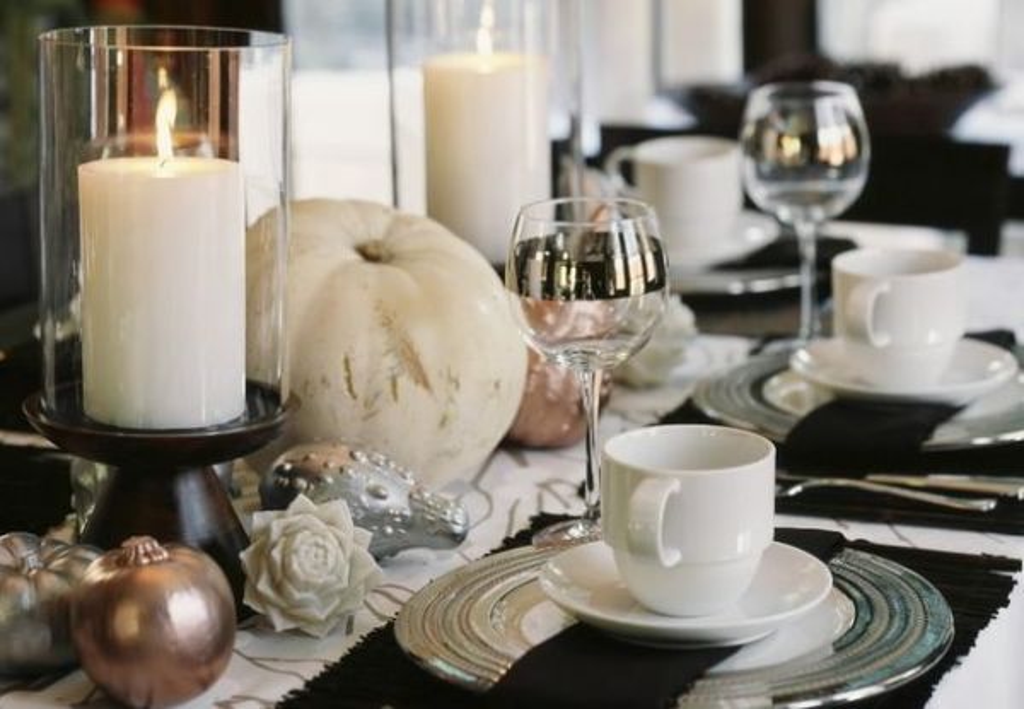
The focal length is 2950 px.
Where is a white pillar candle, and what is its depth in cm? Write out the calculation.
Position in the image: (161, 291)
Endpoints: (157, 158), (164, 427)
Size in pixels = sqrt((164 - 157)**2 + (427 - 158)**2) = 269 px
True size ~ 14.0 cm
Depth = focal length * true size / size in pixels = 2950 * 14.0 / 269 = 153.5 cm
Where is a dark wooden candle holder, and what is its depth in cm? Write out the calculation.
Position in the image: (164, 475)
Endpoints: (28, 417), (226, 492)
Size in pixels = sqrt((226 - 28)**2 + (492 - 417)**2) = 212 px
True size ~ 11.0 cm
Depth = focal length * true size / size in pixels = 2950 * 11.0 / 212 = 153.1 cm
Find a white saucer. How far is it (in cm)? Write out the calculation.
Position in the image: (640, 624)
Endpoints: (548, 597), (821, 600)
Size in pixels = sqrt((821 - 548)**2 + (600 - 597)**2) = 273 px
True size ~ 13.3 cm
Depth = focal length * true size / size in pixels = 2950 * 13.3 / 273 = 143.7 cm
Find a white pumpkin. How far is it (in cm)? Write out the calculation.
Position in the image: (396, 337)
Endpoints: (308, 200), (478, 463)
Size in pixels = sqrt((478 - 308)**2 + (463 - 200)**2) = 313 px
True size ~ 18.3 cm
Depth = focal length * true size / size in pixels = 2950 * 18.3 / 313 = 172.5 cm
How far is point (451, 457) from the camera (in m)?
1.73
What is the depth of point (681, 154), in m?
2.35
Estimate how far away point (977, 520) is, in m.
1.65
